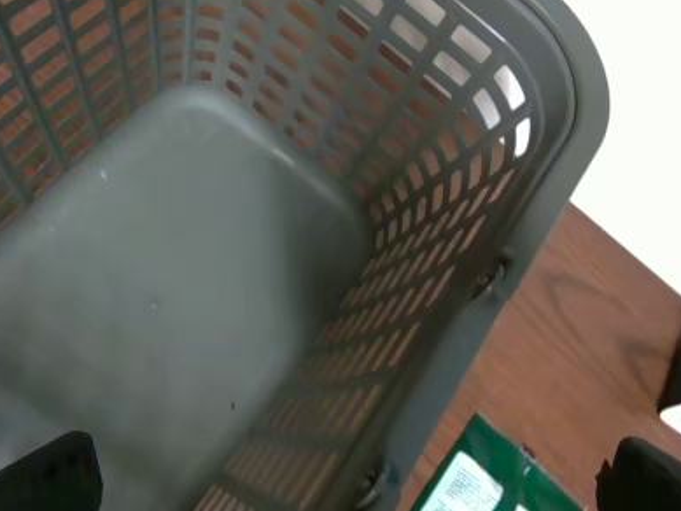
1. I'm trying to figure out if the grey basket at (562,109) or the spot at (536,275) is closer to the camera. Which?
The grey basket at (562,109).
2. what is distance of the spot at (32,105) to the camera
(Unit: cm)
Around 36.4 cm.
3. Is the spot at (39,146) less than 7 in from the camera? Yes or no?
No.
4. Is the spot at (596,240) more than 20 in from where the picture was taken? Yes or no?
Yes.
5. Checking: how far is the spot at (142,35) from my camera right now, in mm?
Around 422 mm.
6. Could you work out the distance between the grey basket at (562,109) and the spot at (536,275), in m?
Around 0.336 m.
